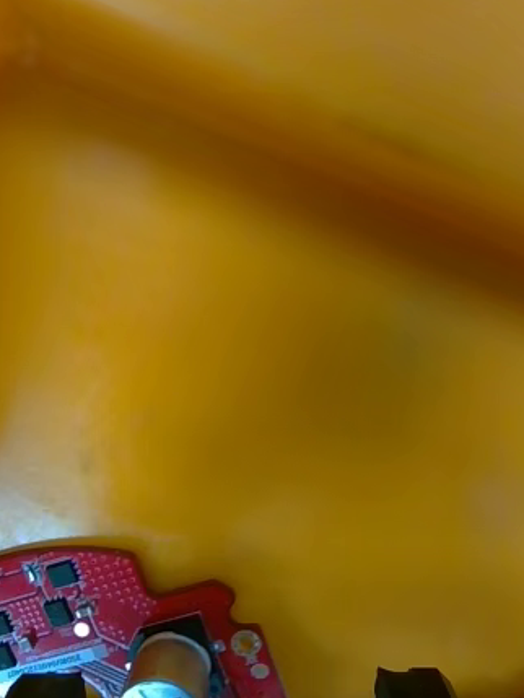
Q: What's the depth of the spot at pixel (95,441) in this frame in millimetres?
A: 118
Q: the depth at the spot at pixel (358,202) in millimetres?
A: 107
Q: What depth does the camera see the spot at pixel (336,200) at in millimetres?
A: 107
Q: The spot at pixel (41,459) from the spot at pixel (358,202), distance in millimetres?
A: 74
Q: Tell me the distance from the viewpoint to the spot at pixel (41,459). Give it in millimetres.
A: 119
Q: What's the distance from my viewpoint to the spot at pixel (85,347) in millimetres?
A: 113
